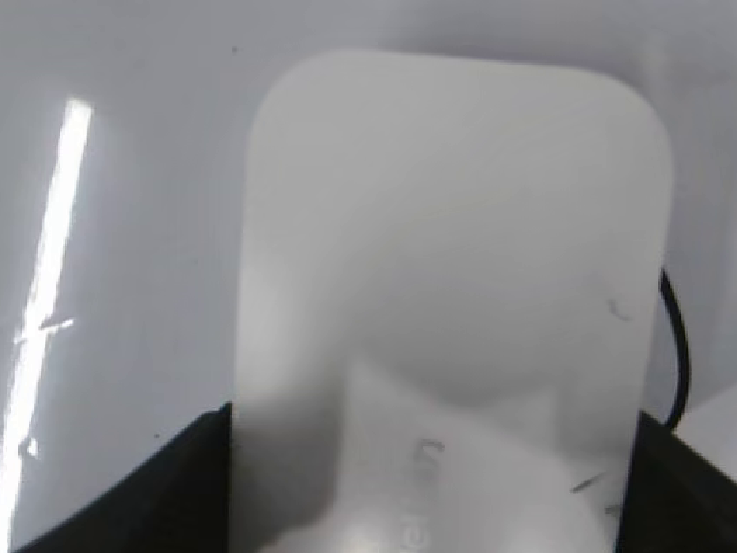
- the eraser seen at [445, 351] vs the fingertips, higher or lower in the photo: Higher
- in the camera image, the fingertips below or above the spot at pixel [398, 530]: Above
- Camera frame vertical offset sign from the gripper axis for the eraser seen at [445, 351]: Up
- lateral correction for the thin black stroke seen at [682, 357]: Right by 2 inches
